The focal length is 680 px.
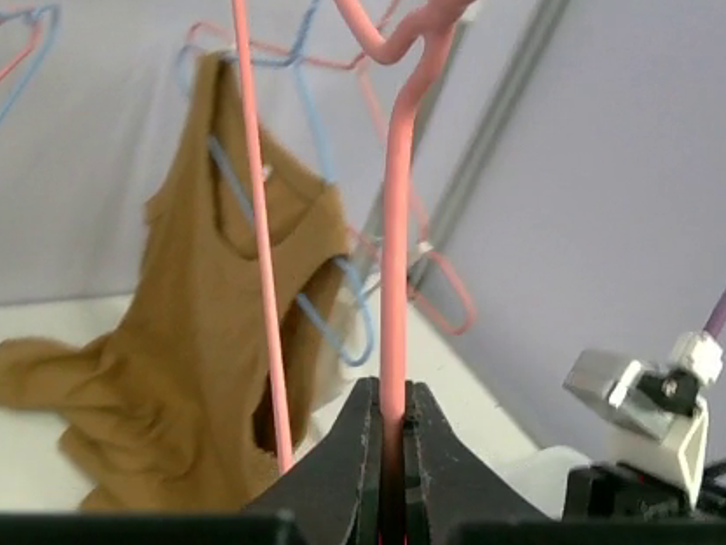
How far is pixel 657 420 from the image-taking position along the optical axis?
0.960 feet

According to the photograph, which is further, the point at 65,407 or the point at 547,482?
the point at 547,482

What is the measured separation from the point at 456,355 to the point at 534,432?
163 mm

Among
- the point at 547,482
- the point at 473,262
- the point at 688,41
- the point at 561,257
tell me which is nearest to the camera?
the point at 547,482

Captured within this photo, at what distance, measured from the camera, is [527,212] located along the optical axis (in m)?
1.003

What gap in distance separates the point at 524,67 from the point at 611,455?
76.7 centimetres

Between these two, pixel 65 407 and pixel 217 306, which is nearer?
pixel 217 306

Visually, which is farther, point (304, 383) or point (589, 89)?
point (589, 89)

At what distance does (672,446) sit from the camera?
11.41 inches

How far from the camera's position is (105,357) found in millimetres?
754

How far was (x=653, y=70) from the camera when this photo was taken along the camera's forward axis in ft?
2.748

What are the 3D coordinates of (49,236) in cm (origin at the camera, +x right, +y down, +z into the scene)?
(-33.9, -3.8, 76.2)

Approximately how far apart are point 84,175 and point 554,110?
0.615m

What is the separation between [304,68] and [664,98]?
1.443 feet

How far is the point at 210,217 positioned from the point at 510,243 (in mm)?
558

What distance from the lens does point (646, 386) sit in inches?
11.46

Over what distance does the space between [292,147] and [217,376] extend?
1.176 ft

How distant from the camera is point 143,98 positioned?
0.717 m

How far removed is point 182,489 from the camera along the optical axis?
0.655 meters

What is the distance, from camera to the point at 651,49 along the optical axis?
2.750 ft

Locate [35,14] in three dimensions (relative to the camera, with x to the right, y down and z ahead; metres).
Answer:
(-0.277, -0.218, 0.607)

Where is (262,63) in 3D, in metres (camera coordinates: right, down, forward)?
(-0.108, -0.226, 0.764)

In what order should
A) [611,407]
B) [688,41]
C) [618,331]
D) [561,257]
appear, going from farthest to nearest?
[561,257] → [618,331] → [688,41] → [611,407]
